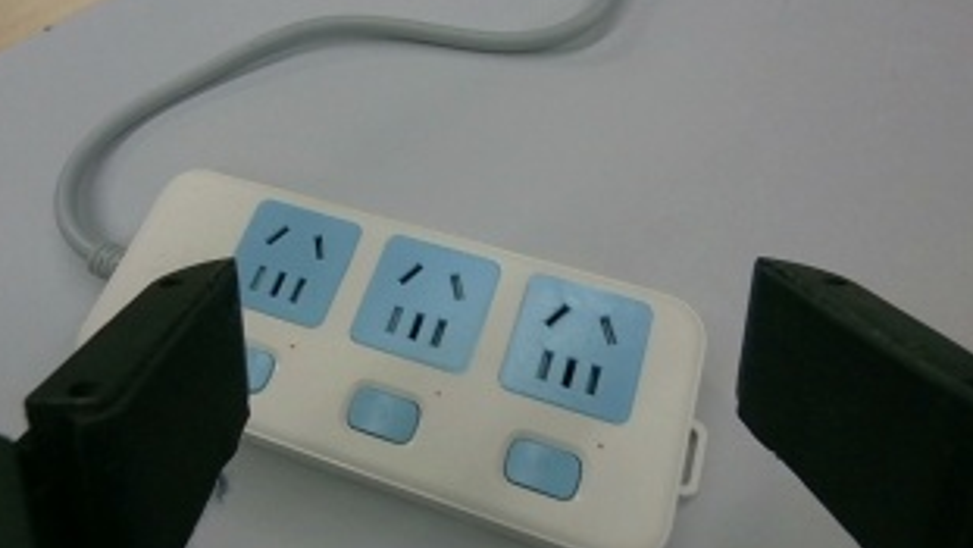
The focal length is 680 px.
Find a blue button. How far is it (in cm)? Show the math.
Pixel: (539, 465)
Edges: (509, 457), (577, 480)
Size in pixels = √((577 - 509)² + (480 - 457)²) = 72 px
Real size ≈ 1.7 cm
Distance = focal length · real size / size in pixels = 680 · 1.7 / 72 = 16.1 cm
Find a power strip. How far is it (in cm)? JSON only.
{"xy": [470, 374], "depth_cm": 17.7}
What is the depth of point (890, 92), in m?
0.249
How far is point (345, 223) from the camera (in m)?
0.200
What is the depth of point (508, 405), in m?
0.173
